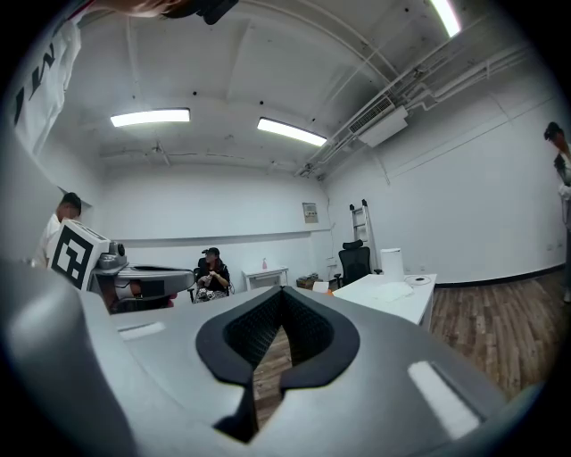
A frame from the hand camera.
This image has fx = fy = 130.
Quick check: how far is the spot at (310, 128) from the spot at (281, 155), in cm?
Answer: Around 84.4 centimetres
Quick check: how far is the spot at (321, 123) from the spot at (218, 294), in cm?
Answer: Around 314.4 centimetres
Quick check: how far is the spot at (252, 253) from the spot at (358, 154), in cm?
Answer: Around 294.4 centimetres
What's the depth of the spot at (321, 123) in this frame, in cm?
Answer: Around 209.1 centimetres
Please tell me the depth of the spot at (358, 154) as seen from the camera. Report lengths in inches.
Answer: Around 98.3 inches
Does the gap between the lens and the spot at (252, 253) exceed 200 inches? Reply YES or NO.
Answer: NO
